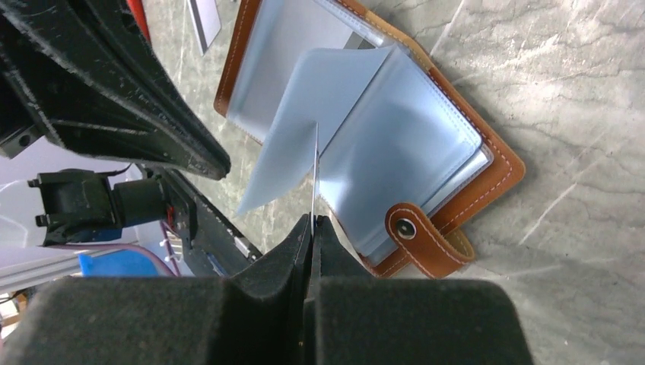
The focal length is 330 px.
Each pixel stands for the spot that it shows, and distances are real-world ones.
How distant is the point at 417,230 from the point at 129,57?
5.74 inches

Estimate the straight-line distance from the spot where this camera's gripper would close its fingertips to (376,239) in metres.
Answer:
0.043

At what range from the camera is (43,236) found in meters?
0.361

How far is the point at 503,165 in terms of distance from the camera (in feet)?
0.405

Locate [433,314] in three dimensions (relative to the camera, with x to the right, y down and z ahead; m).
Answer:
(0.010, 0.013, 0.031)

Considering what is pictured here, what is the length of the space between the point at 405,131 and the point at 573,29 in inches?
2.65

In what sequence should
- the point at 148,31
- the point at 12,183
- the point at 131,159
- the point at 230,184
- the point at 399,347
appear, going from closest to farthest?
the point at 399,347, the point at 131,159, the point at 230,184, the point at 12,183, the point at 148,31

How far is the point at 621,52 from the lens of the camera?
9.9cm

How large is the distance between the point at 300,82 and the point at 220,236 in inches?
11.28

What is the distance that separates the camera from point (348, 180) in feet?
0.577

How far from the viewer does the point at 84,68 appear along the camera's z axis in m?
0.129

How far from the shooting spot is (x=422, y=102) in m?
0.140

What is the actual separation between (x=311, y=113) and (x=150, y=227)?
0.563 metres

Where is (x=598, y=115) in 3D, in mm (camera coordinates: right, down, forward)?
(87, -21, 105)

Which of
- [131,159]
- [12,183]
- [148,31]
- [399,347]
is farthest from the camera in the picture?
[148,31]

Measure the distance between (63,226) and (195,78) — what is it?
220 mm

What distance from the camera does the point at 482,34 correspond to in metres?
0.128

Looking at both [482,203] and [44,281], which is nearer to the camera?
[482,203]

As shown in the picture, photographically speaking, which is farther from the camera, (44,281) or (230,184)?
(44,281)

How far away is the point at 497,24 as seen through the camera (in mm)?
123

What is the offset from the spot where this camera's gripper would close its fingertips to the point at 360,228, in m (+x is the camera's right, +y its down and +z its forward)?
(0.023, 0.007, 0.032)

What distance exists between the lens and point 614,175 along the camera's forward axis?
4.13 inches

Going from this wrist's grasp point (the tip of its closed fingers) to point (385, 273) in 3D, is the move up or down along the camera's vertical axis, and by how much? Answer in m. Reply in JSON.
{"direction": "down", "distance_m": 0.031}

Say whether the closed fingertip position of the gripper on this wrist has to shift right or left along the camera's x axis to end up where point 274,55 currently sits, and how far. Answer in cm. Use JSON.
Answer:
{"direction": "left", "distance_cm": 2.3}

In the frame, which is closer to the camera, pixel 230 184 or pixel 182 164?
pixel 182 164

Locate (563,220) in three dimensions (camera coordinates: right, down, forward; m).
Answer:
(0.084, 0.014, 0.118)

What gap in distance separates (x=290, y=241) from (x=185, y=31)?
0.329m
